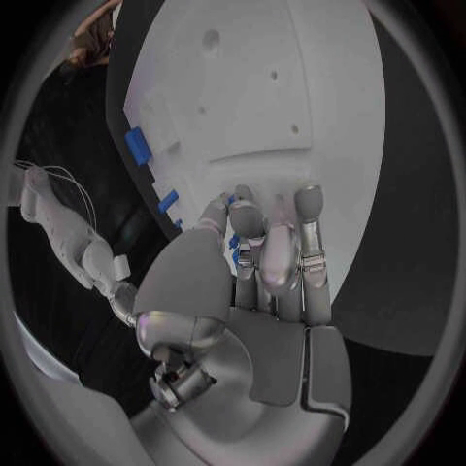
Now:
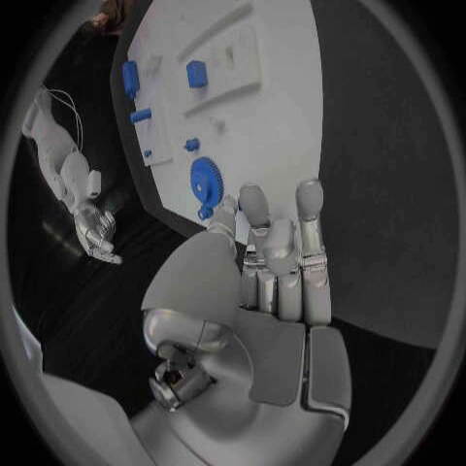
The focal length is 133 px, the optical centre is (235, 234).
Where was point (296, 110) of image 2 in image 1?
[343, 245]
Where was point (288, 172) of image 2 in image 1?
[327, 275]
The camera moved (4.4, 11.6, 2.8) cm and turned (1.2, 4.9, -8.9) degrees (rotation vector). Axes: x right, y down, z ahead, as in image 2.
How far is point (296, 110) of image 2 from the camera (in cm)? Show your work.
Same point in image 1: (343, 245)
Lens distortion: too large to triangulate
Depth by eye: about 9.1 cm
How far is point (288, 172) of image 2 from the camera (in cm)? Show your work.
Same point in image 1: (327, 275)
Lens distortion: too large to triangulate
Depth by eye: about 12.7 cm
